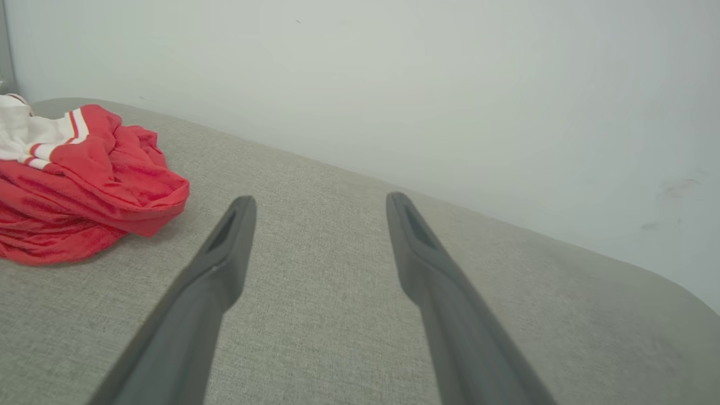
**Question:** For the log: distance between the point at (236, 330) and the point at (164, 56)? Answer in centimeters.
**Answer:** 57.5 cm

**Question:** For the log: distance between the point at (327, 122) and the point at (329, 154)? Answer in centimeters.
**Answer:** 6.9 cm

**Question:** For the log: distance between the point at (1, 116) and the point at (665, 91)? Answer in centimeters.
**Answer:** 93.3 cm

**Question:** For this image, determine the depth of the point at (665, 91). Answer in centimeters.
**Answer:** 60.8 cm

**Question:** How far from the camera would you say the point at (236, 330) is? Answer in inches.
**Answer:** 9.0 in

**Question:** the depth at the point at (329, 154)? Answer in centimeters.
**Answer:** 67.3 cm

